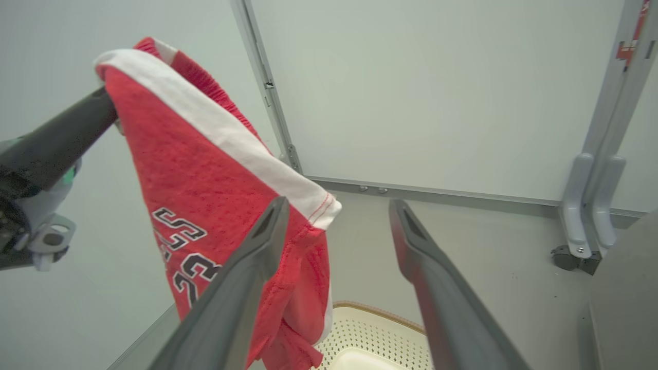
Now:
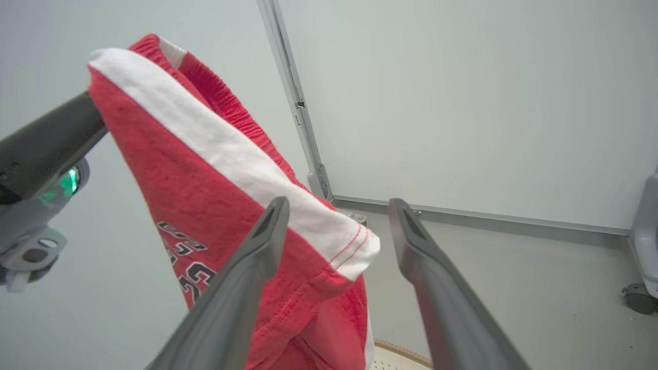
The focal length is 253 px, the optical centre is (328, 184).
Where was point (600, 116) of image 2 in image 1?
[539, 103]
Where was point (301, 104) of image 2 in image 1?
[270, 84]
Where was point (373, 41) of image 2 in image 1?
[341, 24]
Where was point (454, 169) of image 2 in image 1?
[415, 150]
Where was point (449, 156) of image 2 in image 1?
[410, 137]
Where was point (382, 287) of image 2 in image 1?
[351, 258]
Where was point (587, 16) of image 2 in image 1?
[532, 12]
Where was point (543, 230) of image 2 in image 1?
[489, 203]
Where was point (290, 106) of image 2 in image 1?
[259, 87]
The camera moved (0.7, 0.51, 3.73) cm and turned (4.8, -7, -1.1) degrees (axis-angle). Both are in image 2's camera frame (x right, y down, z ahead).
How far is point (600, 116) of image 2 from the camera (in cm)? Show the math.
Match in image 1: (539, 103)
Lens distortion: too large to triangulate
Estimated depth ≈ 52.7 cm
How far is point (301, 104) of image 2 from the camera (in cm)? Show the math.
Match in image 1: (270, 84)
Lens distortion: small
With the camera's turn undone = (270, 84) rotated by (-4.8, 7, 1.1) degrees = (305, 109)
Parallax in y = 109 − 104 = 5 px, too small to triangulate
Estimated depth ≈ 95.8 cm
